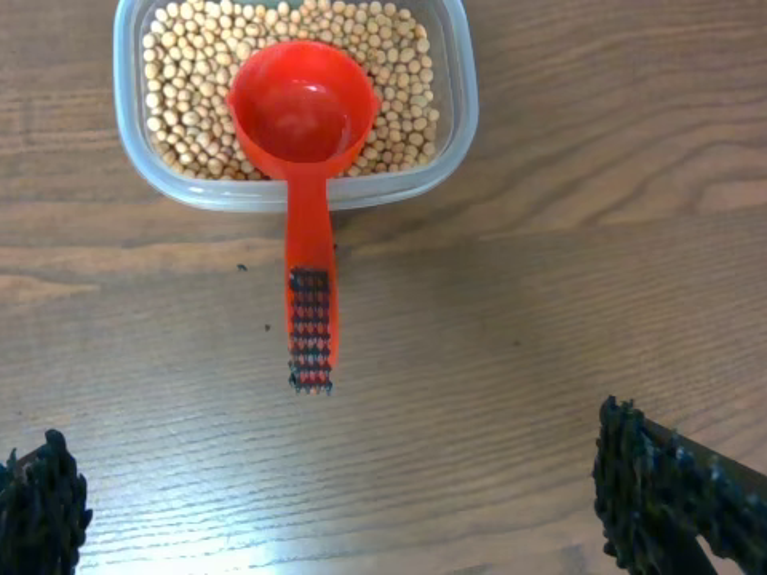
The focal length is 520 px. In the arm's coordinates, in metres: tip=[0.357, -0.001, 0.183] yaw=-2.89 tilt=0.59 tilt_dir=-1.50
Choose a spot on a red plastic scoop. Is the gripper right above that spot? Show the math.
Red plastic scoop: at (312, 216)
Spot straight below the gripper: (279, 401)
Error right in the image ≈ 0.009 m
Error up in the image ≈ 0.080 m
Image right, in the arm's axes = (cos(yaw), sin(yaw)) = (cos(-2.89), sin(-2.89)) = (-0.969, -0.249)
Image up, in the arm's axes = (-sin(yaw), cos(yaw)) = (0.249, -0.969)
Move = error right × image right + error up × image up = 0.009 × (-0.969, -0.249) + 0.080 × (0.249, -0.969) = (0.011, -0.080) m
New position = tip + move = (0.357, -0.001) + (0.011, -0.080) = (0.368, -0.081) m
Distance to move = √(0.011² + (-0.080)²) = 0.081 m
Lined up (within 0.02 m)? 0.081 ≥ 0.02, so no
